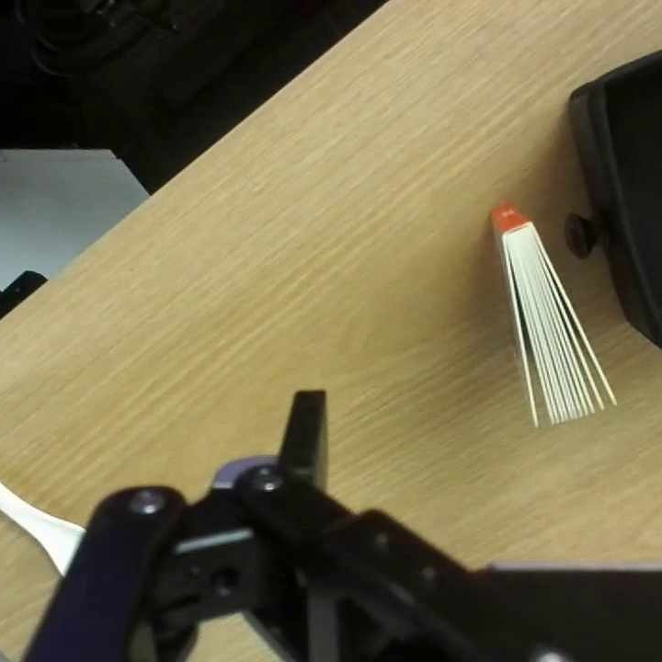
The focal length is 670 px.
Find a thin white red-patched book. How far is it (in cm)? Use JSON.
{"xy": [554, 350], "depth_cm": 28.6}
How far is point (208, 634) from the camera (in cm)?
45.8
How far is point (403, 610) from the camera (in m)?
0.080
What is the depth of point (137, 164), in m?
1.089
